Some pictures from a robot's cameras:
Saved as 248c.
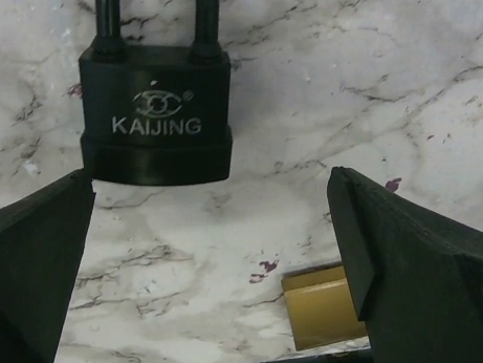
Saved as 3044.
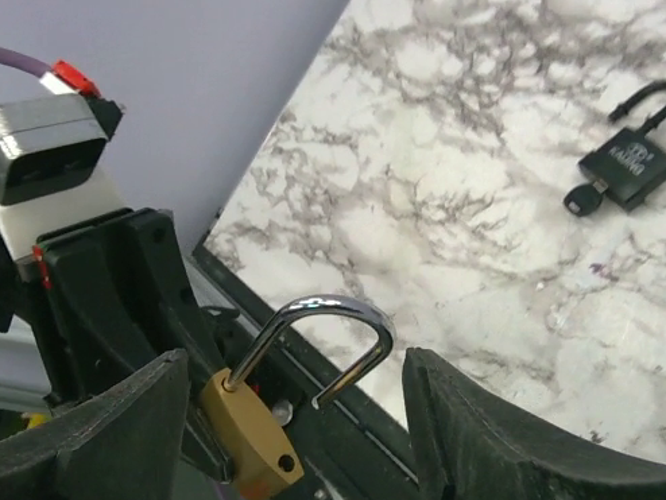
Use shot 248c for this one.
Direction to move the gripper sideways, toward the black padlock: left.
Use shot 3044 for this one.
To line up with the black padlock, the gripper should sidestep right.
